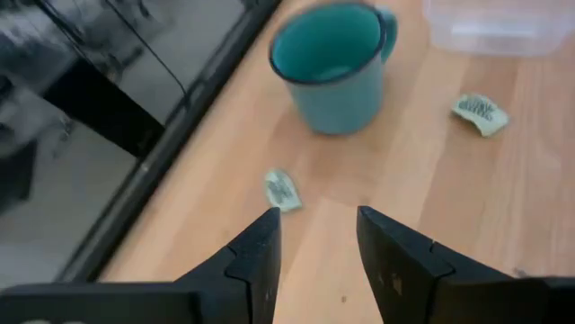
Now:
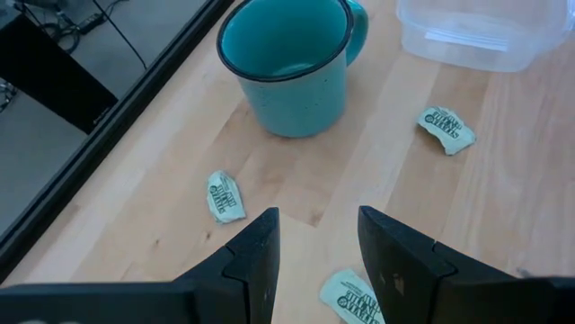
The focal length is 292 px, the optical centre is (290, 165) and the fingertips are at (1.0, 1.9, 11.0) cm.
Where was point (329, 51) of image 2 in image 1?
[366, 55]
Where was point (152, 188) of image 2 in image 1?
[216, 188]
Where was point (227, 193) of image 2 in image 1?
[283, 187]
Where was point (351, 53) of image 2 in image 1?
[385, 53]
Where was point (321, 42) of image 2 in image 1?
[358, 47]
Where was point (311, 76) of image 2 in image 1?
[351, 78]
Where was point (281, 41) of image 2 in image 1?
[321, 50]
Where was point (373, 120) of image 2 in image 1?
[409, 111]
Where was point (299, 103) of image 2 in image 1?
[343, 101]
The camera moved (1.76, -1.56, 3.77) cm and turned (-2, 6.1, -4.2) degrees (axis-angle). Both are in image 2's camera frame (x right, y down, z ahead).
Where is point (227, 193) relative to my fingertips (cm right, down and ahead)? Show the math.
Same point in image 1: (283, 187)
Lens distortion: small
With the camera's turn undone = (283, 187) rotated by (2, -6.1, 4.2) degrees = (251, 175)
Shift in x = 251 - 227 = 24 px
Pixels from centre = 251 - 290 = -39 px
Depth = (focal length * move right - pixels from centre * move ahead) / shift = (292 * 1.76 - (-39) * 3.77) / 24 = (513.92 - (-147.03)) / 24 = 660.95 / 24 = 27.5 cm
Right of the camera = (x - centre x) * depth / focal length = (227 - 290) * 27.5 / 292 = -5.9 cm
Down from the camera = (y - centre y) * depth / focal length = (193 - 165) * 27.5 / 292 = 2.6 cm
From the fingertips = (right, down, depth) - fingertips = (-5.9, 2.6, 27.5) - (1.0, 1.9, 11.0) = (-6.9, 0.7, 16.5) cm
Would closing now pinch that exact spot? no
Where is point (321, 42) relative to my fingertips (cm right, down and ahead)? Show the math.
Same point in image 1: (358, 47)
Lens distortion: small, but the shift is too small to rely on once the turn is undone
Estimated depth: about 29.0 cm
Right of the camera = (x - centre x) * depth / focal length = (321 - 290) * 29.0 / 292 = 3.1 cm
Down from the camera = (y - centre y) * depth / focal length = (42 - 165) * 29.0 / 292 = -12.2 cm
From the fingertips = (right, down, depth) - fingertips = (3.1, -12.2, 29.0) - (1.0, 1.9, 11.0) = (2.1, -14.1, 18.0) cm
Would closing now pinch that exact spot? no
